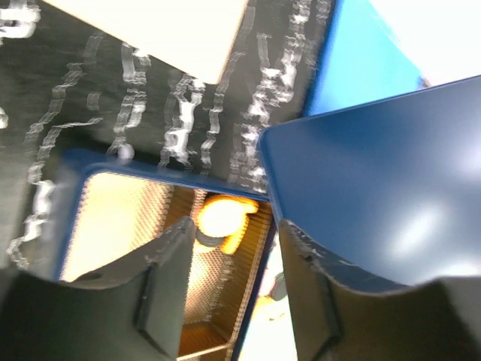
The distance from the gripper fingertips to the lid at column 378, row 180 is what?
Distance is 15.4 cm.
